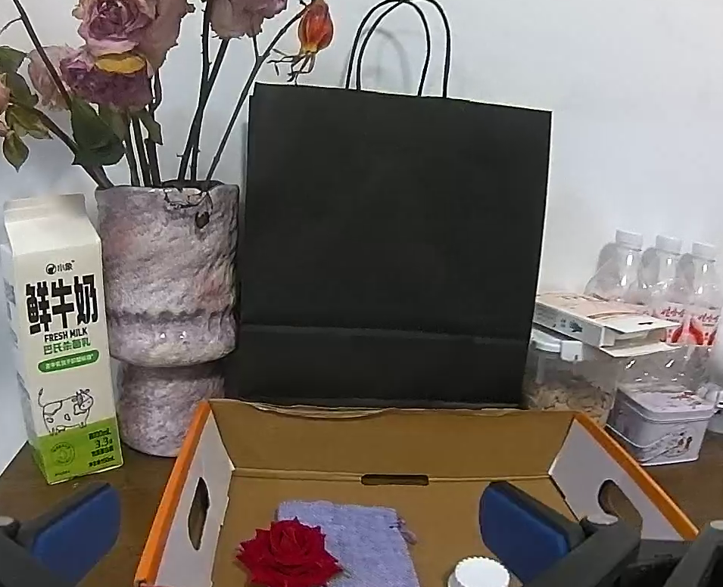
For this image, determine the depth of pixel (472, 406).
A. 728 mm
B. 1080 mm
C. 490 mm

C

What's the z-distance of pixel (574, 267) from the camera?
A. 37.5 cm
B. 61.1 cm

B

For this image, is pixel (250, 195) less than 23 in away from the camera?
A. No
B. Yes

B

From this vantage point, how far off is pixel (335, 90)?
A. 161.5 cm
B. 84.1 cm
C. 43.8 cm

C

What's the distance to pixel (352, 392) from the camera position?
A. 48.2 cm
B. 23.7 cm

A

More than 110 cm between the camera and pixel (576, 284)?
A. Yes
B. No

B

